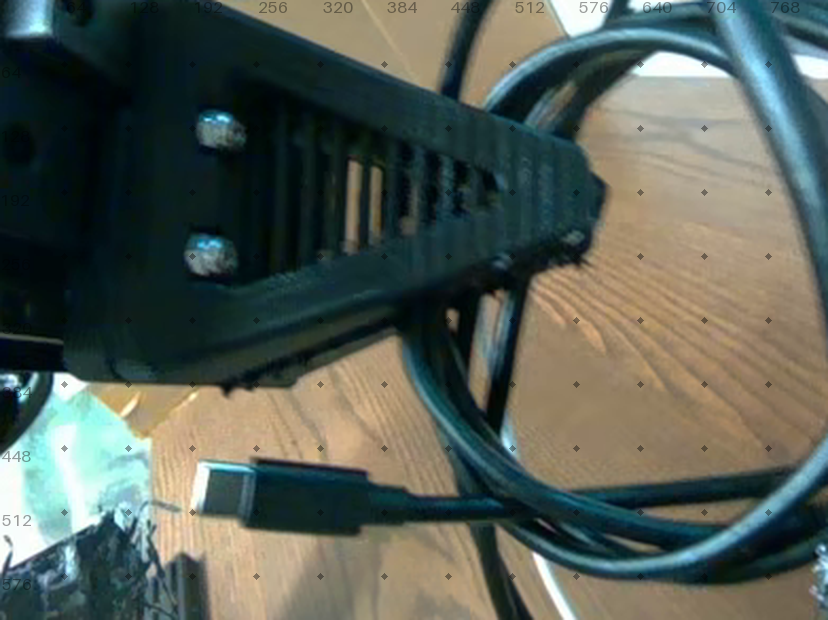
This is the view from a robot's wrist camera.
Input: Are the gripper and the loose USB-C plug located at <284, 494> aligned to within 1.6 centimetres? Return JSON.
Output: {"result": false}
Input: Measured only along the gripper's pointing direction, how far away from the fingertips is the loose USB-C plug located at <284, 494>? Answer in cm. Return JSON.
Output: {"result_cm": 1.1}
